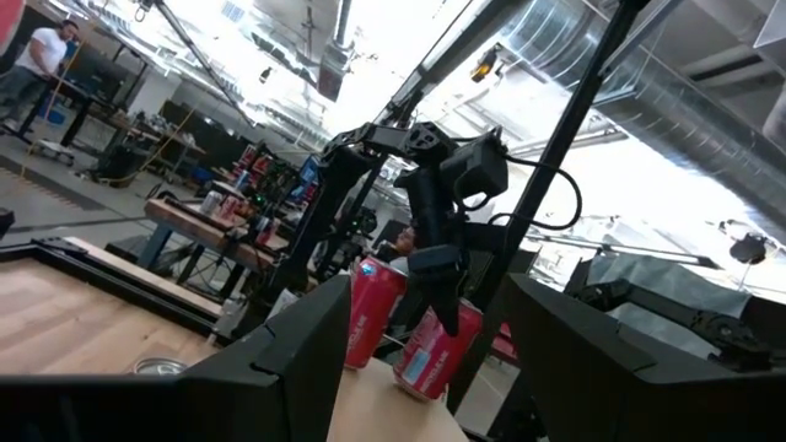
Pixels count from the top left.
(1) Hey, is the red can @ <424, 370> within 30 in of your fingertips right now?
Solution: Yes
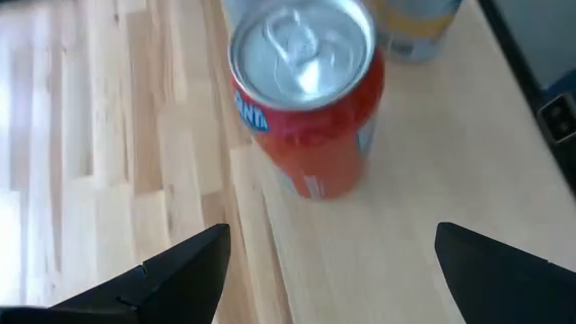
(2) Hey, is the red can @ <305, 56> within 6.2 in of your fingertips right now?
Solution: Yes
